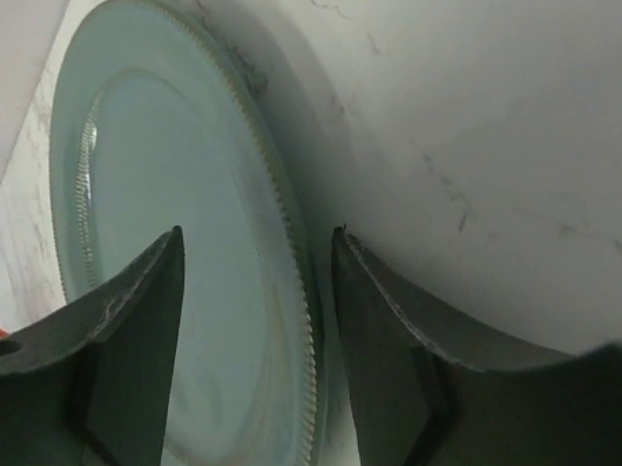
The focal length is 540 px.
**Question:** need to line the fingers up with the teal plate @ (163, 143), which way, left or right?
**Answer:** left

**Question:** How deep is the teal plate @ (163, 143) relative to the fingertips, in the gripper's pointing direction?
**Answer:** 6.8 cm

